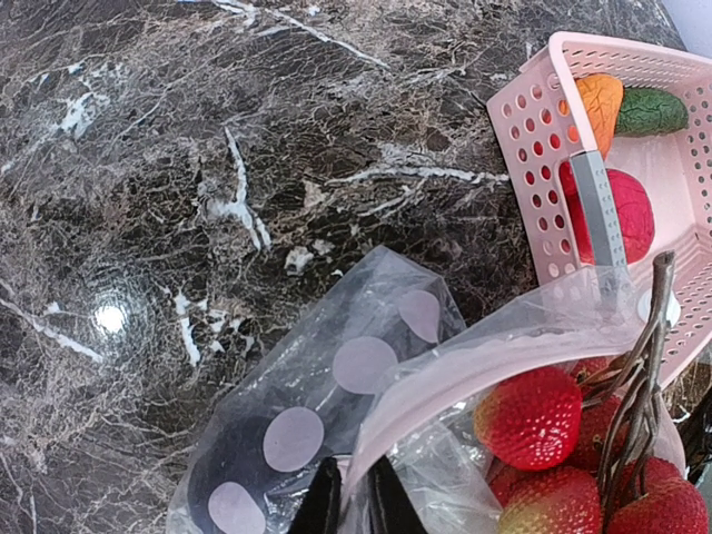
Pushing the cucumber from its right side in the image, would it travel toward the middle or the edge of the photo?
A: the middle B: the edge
A
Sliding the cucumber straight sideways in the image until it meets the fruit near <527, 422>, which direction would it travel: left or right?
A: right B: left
B
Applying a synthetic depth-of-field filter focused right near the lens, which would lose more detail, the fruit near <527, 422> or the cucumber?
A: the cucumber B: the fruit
A
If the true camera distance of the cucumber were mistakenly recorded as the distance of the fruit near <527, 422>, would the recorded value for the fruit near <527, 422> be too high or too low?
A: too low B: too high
B
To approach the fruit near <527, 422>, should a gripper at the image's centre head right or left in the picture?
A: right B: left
A
